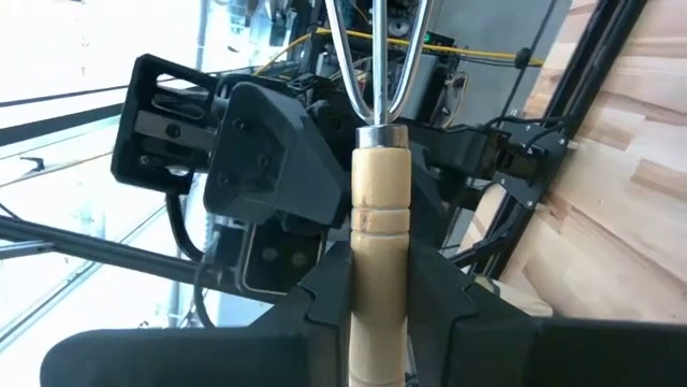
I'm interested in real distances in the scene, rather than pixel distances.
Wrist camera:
From pixel 632,217 to pixel 516,203 it is 8.0 in.
The distance separating pixel 63,235 and pixel 481,118 is roughly 111.8 in.
From where the picture was taken, pixel 437,281 is about 3.0 in away.
The depth of pixel 632,217 is 15.7 in.
Between pixel 86,61 and pixel 586,203, the distance is 143.9 in.
